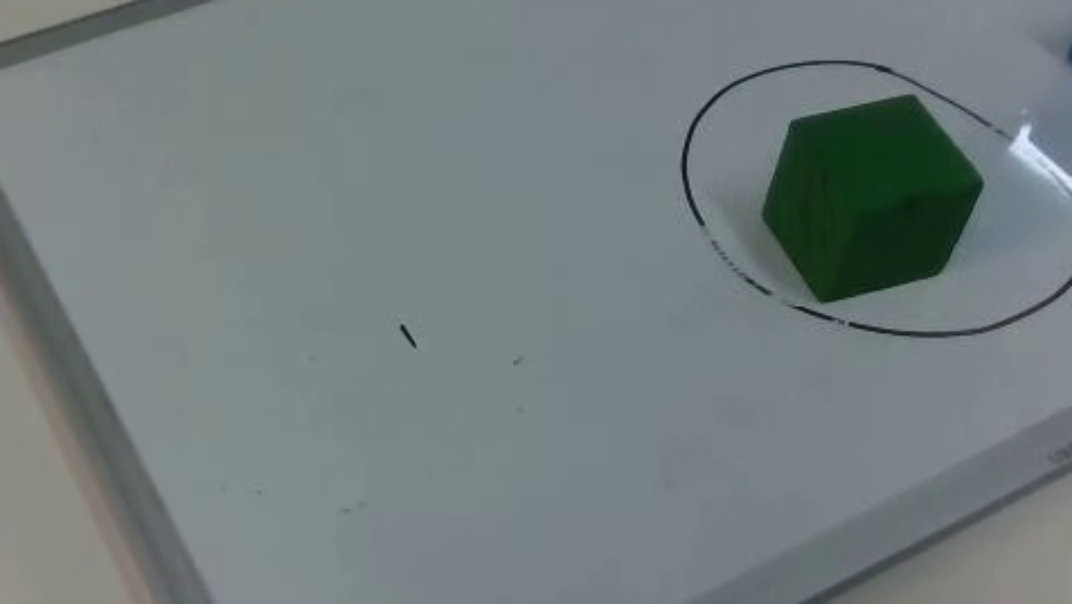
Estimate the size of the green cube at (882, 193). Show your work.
Real span ≈ 7.5 cm
Edges: (766, 223), (975, 170)
Span in the image = √((975 − 766)² + (223 − 170)²) = 216 px
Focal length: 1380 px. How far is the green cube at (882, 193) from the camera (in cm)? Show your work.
Depth = focal length × real span ÷ span in the image = 1380 × 7.5 ÷ 216 = 47.9 cm
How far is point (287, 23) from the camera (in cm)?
63.4
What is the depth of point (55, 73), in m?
0.613
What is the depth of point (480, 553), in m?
0.447
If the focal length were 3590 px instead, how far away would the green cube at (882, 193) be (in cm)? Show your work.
Depth = focal length × real span ÷ span in the image = 3590 × 7.5 ÷ 216 = 124.7 cm
